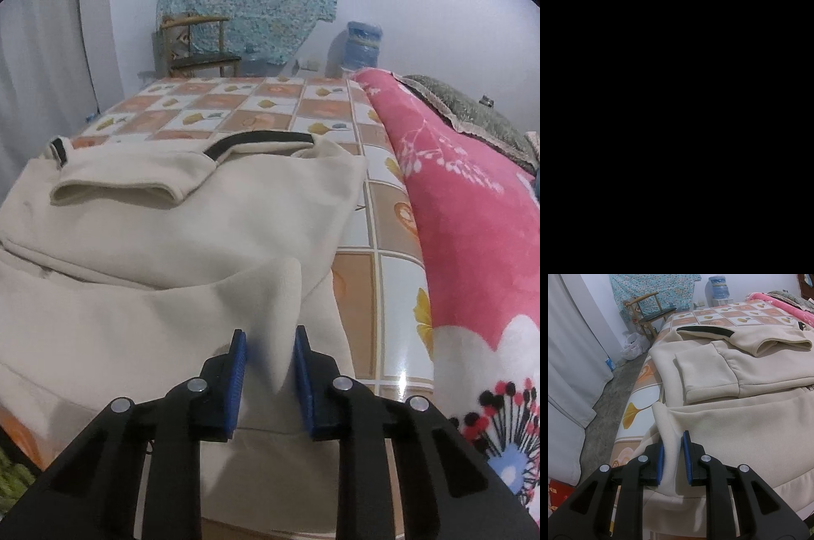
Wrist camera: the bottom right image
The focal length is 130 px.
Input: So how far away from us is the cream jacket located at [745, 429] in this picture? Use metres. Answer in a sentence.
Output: The z-distance from the camera to the cream jacket located at [745, 429] is 0.108 metres.
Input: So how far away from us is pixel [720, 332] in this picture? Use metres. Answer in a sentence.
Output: The z-distance from the camera to pixel [720, 332] is 0.190 metres.
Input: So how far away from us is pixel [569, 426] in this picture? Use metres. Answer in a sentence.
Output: The z-distance from the camera to pixel [569, 426] is 0.733 metres.
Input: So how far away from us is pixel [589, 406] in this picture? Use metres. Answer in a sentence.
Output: The z-distance from the camera to pixel [589, 406] is 0.955 metres.
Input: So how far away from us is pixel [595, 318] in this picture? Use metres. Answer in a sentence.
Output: The z-distance from the camera to pixel [595, 318] is 0.994 metres.
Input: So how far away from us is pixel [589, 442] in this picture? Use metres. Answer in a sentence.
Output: The z-distance from the camera to pixel [589, 442] is 0.831 metres.
